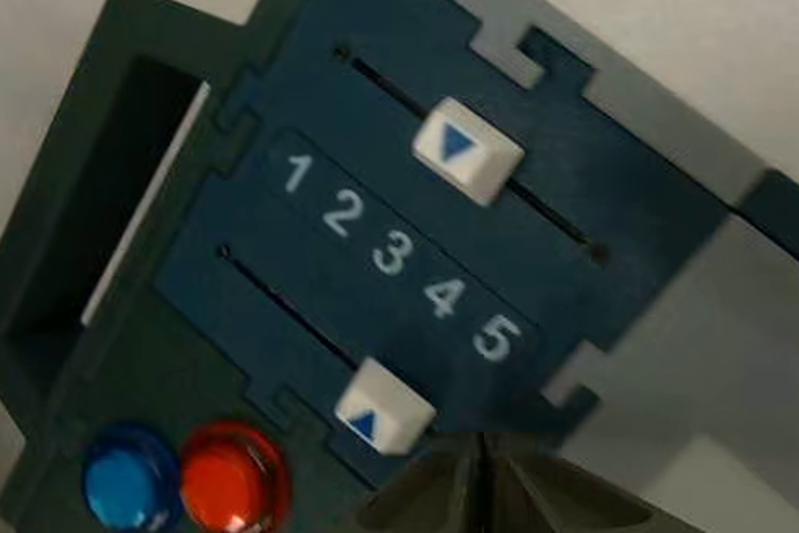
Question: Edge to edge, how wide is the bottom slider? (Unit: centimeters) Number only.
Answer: 2.0

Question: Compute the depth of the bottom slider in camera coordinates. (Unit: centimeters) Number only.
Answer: 14.8

